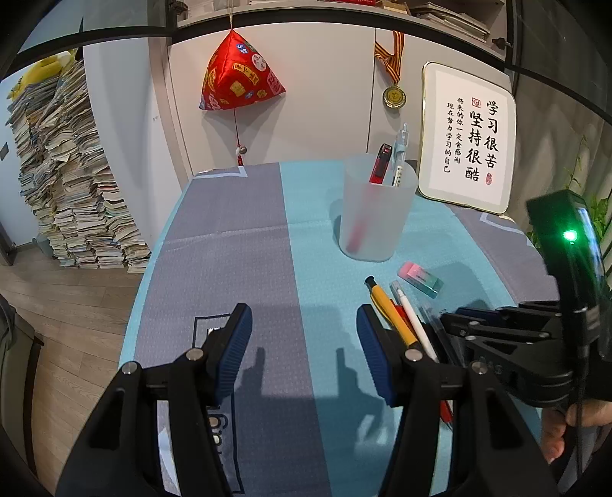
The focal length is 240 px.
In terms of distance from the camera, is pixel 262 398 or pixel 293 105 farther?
pixel 293 105

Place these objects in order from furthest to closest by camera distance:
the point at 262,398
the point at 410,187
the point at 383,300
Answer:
the point at 383,300
the point at 410,187
the point at 262,398

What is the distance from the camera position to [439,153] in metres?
0.30

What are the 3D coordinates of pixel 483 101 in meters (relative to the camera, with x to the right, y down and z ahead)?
(0.296, -0.249, 0.249)

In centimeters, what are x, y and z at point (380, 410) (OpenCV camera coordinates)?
(5.5, 12.1, 14.1)

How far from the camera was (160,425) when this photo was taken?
0.12 metres

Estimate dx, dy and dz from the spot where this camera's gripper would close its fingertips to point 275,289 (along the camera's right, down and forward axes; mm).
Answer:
(-31, 4, 93)

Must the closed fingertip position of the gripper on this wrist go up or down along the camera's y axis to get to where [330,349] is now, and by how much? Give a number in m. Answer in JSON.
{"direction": "down", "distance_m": 0.047}

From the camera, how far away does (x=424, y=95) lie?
27.5cm

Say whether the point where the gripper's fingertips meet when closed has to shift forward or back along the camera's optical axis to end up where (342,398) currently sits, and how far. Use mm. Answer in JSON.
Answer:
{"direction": "forward", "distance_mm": 20}

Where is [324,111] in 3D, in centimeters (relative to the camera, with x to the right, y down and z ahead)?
(4.4, -35.8, 53.3)

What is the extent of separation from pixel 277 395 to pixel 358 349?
75mm

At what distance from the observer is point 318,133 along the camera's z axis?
577mm

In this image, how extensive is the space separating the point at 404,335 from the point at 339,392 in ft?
0.23

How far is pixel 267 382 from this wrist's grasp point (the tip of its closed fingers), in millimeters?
81

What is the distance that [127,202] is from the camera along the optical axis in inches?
22.71

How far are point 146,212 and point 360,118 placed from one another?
0.70 m

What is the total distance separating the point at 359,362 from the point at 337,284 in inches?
3.21

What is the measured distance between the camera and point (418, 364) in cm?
6.8

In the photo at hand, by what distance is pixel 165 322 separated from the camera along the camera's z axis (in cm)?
19.1

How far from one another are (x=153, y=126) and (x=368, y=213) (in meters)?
0.57

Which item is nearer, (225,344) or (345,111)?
(225,344)

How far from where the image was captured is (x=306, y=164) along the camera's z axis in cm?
41.2

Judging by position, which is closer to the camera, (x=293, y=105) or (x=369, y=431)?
(x=369, y=431)

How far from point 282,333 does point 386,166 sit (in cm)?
19.0

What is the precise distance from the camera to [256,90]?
0.41 m

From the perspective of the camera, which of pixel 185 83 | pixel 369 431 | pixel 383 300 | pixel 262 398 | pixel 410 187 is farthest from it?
pixel 185 83
